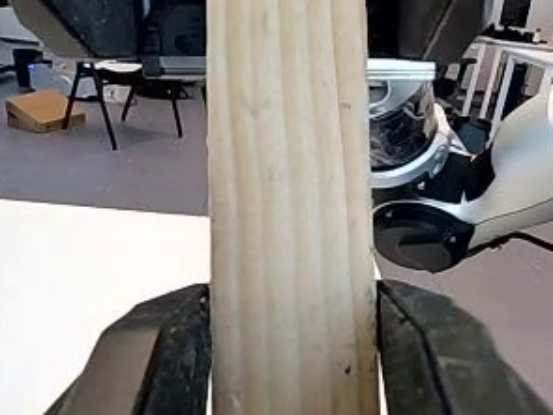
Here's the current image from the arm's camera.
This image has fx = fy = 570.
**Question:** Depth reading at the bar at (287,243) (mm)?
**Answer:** 93

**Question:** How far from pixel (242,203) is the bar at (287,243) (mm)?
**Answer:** 10

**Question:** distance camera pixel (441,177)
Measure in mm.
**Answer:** 354

